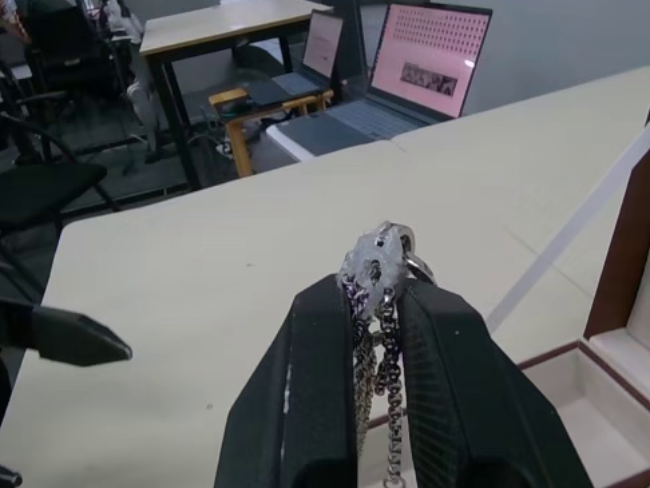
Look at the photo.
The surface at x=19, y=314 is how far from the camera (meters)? 0.256 meters
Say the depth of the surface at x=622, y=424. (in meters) 0.222 meters
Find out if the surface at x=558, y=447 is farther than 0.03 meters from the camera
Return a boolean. true
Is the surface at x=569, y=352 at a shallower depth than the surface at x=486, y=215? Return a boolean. true
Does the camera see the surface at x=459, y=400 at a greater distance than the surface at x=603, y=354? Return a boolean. false
